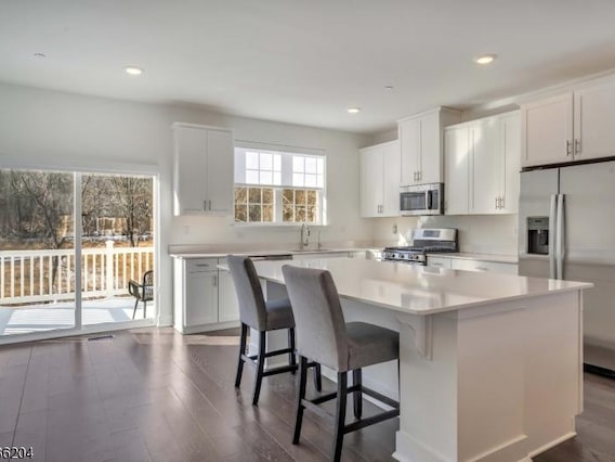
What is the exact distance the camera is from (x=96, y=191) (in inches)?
191

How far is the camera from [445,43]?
126 inches

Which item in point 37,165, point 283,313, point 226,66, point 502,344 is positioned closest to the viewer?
point 502,344

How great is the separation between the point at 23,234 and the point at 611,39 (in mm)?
5643

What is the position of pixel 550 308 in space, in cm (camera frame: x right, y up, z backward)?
(129, -41, -221)

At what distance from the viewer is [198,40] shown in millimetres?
3205

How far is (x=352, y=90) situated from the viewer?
14.4 ft

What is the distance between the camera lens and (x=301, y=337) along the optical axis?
232cm

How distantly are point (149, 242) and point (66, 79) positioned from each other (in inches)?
75.8

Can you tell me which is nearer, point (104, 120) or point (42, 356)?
point (42, 356)

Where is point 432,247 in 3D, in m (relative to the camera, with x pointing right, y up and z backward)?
(1.58, -0.21, -5.28)

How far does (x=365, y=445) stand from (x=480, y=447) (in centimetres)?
62

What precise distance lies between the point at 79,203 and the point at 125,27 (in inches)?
94.7

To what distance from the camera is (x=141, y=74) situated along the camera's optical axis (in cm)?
394

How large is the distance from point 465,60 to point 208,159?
300 centimetres

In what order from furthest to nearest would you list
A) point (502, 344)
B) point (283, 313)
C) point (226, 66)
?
point (226, 66) → point (283, 313) → point (502, 344)

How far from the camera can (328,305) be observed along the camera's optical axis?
6.64 ft

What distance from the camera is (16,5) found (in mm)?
2730

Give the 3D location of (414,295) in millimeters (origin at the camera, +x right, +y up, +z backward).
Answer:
(505, -304, -1978)

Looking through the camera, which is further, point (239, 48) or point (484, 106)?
point (484, 106)

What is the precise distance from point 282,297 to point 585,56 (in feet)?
10.5

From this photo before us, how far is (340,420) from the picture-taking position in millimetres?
2035
